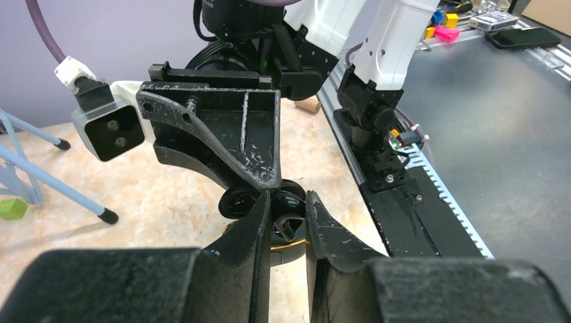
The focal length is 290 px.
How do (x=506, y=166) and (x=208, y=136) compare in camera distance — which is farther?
(x=506, y=166)

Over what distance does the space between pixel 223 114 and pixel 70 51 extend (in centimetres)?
56.3

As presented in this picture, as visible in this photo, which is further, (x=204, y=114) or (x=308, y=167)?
(x=308, y=167)

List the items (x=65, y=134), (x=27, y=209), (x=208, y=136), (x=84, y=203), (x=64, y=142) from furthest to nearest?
(x=65, y=134) > (x=64, y=142) > (x=27, y=209) > (x=84, y=203) > (x=208, y=136)

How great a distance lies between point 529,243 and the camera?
15.64 inches

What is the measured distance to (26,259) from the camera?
0.438m

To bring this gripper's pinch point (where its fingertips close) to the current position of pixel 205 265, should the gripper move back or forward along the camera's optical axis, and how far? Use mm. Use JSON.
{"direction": "back", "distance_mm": 109}

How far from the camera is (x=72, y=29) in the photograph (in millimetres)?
544

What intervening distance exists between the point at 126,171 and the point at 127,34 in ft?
0.900

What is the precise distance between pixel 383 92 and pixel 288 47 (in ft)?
0.568

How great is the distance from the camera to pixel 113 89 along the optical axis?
0.772 ft

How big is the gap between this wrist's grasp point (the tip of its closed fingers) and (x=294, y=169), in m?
0.363

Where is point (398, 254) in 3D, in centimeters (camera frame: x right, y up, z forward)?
(15.0, -12.9, 40.4)

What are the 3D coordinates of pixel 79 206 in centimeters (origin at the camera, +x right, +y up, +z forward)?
(-35.9, -7.8, 49.2)

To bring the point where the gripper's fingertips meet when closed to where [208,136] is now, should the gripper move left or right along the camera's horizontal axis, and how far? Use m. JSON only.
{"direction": "left", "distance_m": 0.053}

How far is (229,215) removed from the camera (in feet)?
0.569

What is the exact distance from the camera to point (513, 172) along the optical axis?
1.551ft

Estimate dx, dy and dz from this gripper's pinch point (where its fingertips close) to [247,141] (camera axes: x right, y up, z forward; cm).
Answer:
(-2.8, 3.2, 4.1)

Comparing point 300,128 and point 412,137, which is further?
point 300,128

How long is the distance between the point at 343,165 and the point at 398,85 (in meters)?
0.168

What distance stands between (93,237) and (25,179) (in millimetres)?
177

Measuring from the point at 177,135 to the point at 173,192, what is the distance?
295 millimetres

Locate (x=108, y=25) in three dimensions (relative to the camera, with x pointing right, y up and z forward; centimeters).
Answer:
(-35.0, 26.1, 55.3)

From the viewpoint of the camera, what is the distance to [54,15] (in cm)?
52.1

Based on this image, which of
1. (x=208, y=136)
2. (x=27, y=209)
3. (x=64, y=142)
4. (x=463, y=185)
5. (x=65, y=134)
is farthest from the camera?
(x=65, y=134)

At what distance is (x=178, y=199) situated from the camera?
48.7 centimetres

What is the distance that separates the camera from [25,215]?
0.487m
